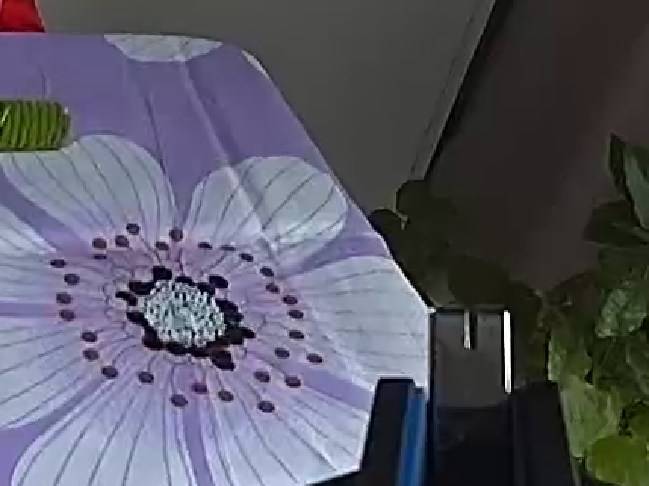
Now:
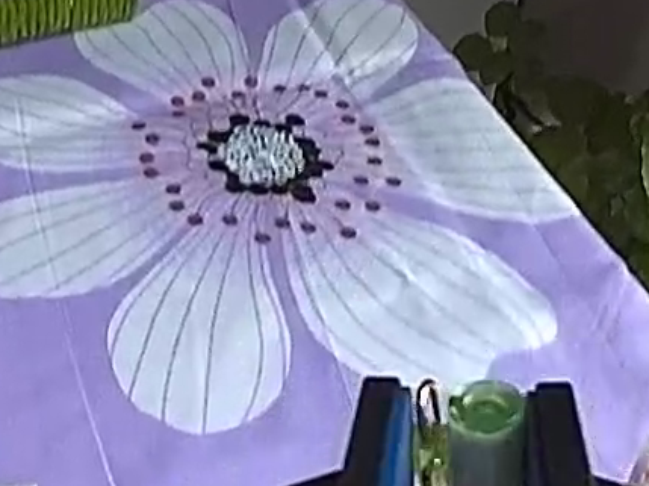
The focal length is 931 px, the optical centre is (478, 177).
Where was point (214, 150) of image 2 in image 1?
[133, 301]
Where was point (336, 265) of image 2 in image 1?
[252, 439]
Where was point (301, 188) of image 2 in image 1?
[221, 354]
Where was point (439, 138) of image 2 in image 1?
[363, 318]
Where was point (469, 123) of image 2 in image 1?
[394, 306]
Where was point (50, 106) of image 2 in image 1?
out of view
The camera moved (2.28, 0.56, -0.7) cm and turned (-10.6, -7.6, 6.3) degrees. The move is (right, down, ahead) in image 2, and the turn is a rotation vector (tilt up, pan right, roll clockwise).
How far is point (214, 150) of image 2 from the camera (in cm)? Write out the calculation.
In image 1: (133, 301)
Lens distortion: too large to triangulate
Estimated depth ≈ 36.0 cm
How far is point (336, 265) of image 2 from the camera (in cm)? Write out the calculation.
In image 1: (252, 439)
Lens distortion: too large to triangulate
Estimated depth ≈ 33.1 cm
